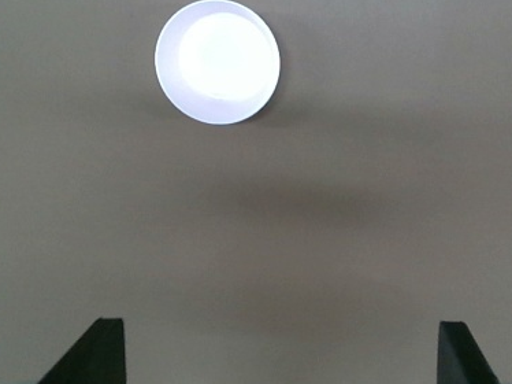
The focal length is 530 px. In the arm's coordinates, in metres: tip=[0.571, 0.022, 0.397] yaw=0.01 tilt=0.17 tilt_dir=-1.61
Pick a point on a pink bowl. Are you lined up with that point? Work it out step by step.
Pink bowl: pixel (219, 62)
Where the gripper would land: (310, 91)
Offset right in the picture ≈ -0.094 m
Offset up in the picture ≈ 0.032 m
Picture right, in the arm's axes = (cos(yaw), sin(yaw)) = (cos(0.01), sin(0.01)) = (1.000, 0.010)
Picture up, in the arm's axes = (-sin(yaw), cos(yaw)) = (-0.010, 1.000)
Move = offset right × picture right + offset up × picture up = -0.094 × (1.000, 0.010) + 0.032 × (-0.010, 1.000) = (-0.094, 0.031) m
Goal = tip + move = (0.571, 0.022) + (-0.094, 0.031) = (0.477, 0.053) m
Length of the move = √((-0.094)² + 0.031²) = 0.099 m
Lined up (within 0.02 m)? 0.099 ≥ 0.02, so no
